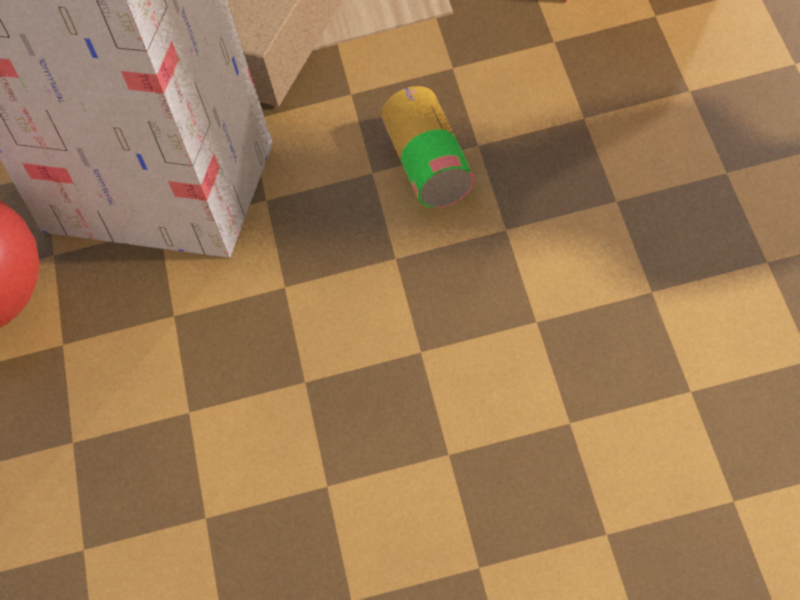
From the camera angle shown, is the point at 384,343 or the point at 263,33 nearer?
the point at 384,343

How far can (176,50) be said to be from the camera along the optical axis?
0.55 m

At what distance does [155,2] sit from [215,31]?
59mm

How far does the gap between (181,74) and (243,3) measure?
0.12 meters

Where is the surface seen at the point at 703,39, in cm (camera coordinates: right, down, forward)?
(13.9, -12.0, 66.9)

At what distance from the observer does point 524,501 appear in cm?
55.4

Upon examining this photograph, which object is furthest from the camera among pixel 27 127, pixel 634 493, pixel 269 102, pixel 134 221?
pixel 269 102

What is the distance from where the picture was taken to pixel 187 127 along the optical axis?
1.876 feet

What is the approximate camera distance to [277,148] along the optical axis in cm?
66.7

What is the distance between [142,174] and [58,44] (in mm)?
76

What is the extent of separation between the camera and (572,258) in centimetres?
61.2

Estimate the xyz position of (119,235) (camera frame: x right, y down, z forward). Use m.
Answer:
(-0.124, -0.028, 0.643)

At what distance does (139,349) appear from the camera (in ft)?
2.02

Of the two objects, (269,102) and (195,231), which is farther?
(269,102)

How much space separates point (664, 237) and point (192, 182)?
7.78 inches

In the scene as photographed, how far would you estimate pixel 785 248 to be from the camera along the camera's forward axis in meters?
0.60

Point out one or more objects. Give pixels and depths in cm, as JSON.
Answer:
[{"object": "battery", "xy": [427, 147], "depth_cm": 62.2}]

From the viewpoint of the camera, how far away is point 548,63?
2.211 ft
